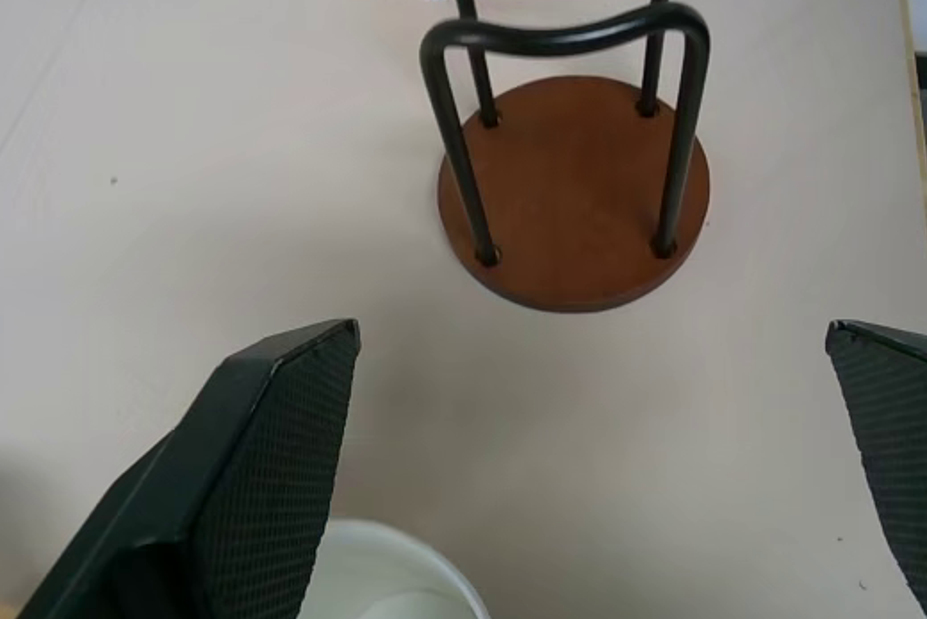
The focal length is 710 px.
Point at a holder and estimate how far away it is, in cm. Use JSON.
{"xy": [574, 154], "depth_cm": 27.2}
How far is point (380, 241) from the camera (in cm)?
28.3
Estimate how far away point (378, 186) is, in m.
0.294
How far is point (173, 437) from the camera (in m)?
0.067
